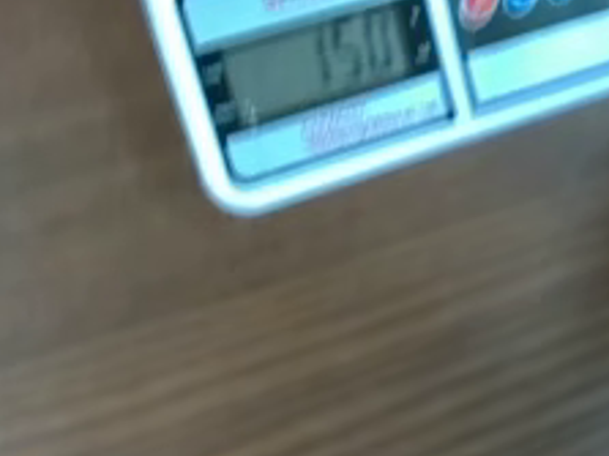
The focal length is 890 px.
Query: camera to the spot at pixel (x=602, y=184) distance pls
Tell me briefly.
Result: 27.9 cm.
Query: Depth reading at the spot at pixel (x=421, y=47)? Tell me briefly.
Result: Depth: 24.7 cm.
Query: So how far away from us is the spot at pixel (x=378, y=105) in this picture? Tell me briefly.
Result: I'd estimate 24.6 cm.
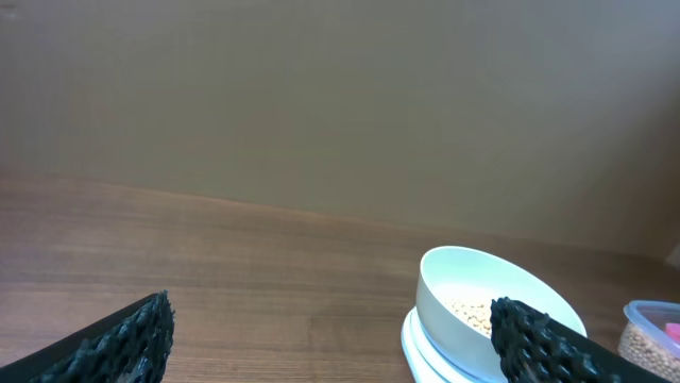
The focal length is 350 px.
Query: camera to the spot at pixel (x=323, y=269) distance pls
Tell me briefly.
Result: 49.8 cm.
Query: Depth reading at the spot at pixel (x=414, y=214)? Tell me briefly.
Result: Depth: 70.6 cm.
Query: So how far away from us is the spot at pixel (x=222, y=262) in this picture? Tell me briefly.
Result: I'd estimate 45.9 cm.
